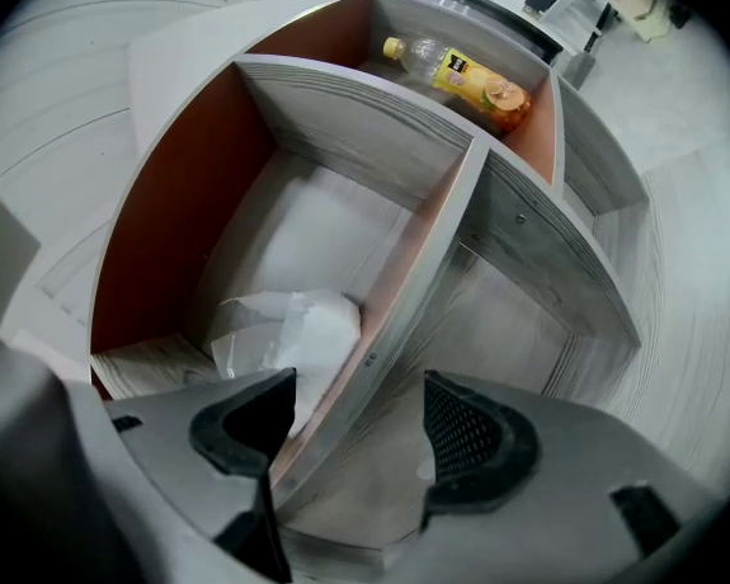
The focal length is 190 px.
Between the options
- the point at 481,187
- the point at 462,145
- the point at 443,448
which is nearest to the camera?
the point at 443,448

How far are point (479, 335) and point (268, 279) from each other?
27.4 centimetres

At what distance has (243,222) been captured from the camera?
20.8cm

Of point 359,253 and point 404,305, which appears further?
point 359,253

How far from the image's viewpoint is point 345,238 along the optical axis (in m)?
0.21

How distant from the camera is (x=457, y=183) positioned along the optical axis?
0.09 metres

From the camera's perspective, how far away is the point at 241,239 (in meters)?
0.21

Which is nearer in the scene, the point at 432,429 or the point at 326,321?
the point at 432,429

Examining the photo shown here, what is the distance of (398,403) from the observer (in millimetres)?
231

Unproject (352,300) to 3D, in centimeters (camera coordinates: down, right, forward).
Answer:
(0.9, -1.4, 21.8)

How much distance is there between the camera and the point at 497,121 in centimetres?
18.7

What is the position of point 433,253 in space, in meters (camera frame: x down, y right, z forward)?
(-0.018, 0.032, 0.086)

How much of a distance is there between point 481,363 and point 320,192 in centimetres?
30.5

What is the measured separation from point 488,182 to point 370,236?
0.13m

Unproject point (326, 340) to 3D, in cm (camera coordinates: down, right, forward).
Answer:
(3.0, -2.3, 11.4)

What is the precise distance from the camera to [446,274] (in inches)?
8.79

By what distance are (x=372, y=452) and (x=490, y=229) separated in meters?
0.32

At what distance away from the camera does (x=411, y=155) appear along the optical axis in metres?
0.13

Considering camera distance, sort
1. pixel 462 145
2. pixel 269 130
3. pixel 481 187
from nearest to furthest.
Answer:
pixel 462 145 → pixel 481 187 → pixel 269 130

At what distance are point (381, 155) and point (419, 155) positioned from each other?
0.04m

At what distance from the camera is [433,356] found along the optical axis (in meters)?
0.23

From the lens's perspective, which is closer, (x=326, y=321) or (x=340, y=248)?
(x=326, y=321)

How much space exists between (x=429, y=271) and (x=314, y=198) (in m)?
0.19
